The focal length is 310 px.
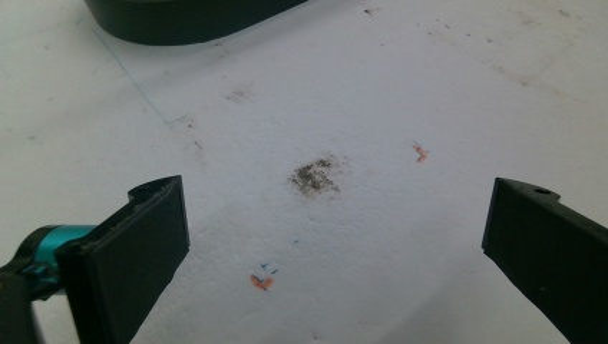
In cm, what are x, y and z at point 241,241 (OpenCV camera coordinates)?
(-2.7, 3.0, 13.5)

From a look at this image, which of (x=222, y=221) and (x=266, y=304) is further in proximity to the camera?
(x=222, y=221)

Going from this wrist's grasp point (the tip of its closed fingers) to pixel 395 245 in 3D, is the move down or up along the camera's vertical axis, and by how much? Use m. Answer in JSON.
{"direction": "down", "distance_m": 0.024}

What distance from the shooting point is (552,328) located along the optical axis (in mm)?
113

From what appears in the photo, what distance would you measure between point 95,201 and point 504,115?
21.9 cm

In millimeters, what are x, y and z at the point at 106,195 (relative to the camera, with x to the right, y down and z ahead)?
(-95, 11, 149)

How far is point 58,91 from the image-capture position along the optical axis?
19.2 cm

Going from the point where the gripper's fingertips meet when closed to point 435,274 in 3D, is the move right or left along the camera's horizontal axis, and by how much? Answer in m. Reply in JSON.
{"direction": "right", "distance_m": 0.043}

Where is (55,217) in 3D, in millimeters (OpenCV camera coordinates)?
(-115, 21, 142)

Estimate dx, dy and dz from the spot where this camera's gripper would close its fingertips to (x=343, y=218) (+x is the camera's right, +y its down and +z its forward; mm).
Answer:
(8, 13, 27)

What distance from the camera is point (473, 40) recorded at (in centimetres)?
21.6

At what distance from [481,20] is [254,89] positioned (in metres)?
0.179

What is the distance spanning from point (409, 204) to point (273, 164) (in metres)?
0.069

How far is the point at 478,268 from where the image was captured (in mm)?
126

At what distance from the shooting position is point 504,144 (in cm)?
16.3

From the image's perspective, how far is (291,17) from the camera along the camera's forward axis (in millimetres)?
236

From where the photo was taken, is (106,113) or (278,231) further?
(106,113)

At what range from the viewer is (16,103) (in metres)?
0.186

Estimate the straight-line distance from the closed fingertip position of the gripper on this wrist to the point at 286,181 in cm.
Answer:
4.3

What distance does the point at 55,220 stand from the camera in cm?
14.1

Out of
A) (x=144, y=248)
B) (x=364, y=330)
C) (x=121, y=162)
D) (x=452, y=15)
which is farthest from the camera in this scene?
(x=452, y=15)

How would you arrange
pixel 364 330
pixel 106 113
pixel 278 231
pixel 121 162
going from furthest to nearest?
pixel 106 113 > pixel 121 162 > pixel 278 231 > pixel 364 330

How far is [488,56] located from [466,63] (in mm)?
18

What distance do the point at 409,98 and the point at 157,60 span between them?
0.166 m

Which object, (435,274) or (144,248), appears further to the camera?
(435,274)

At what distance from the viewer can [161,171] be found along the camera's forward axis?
0.156 metres

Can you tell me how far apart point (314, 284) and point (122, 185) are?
0.104 m
